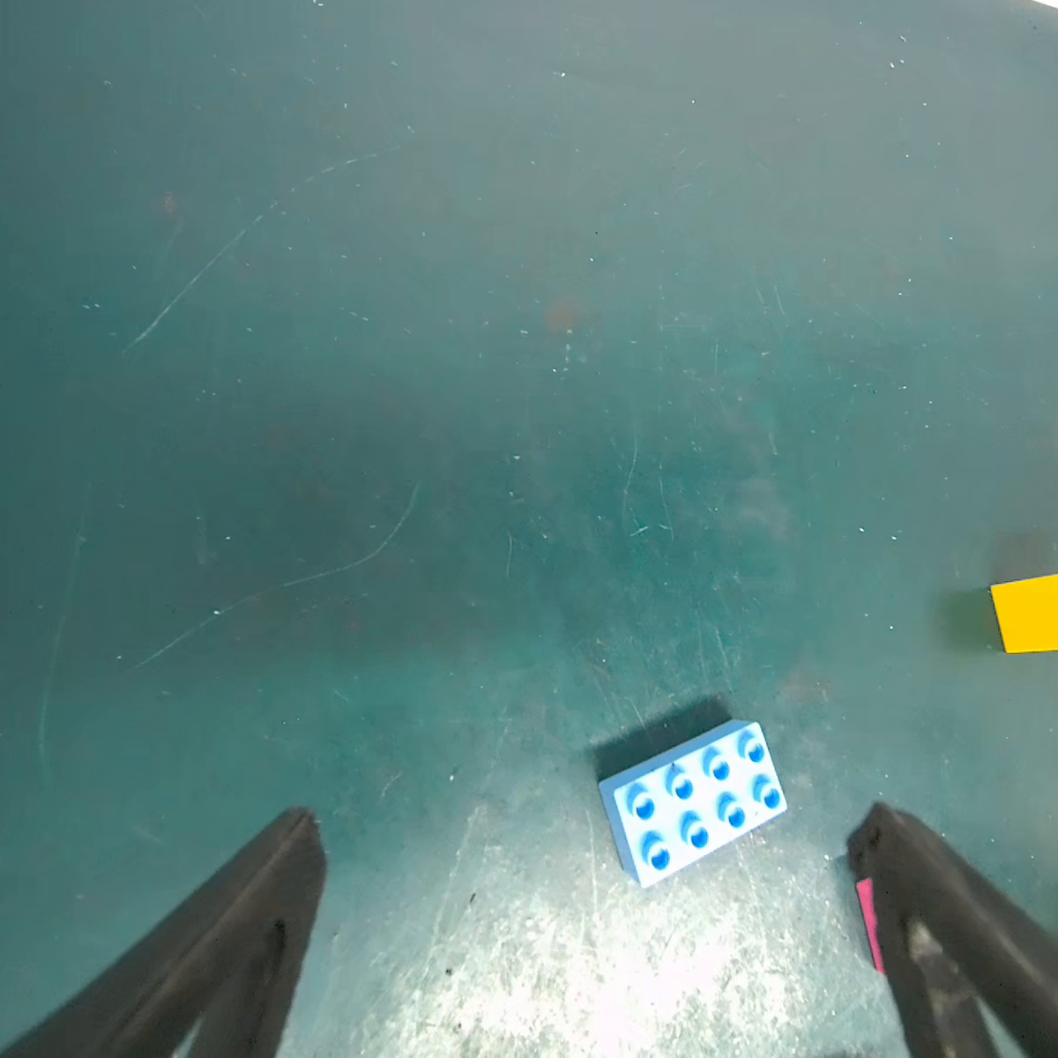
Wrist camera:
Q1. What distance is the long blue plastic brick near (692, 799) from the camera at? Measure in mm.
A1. roughly 207 mm

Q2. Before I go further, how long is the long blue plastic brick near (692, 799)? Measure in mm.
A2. roughly 64 mm

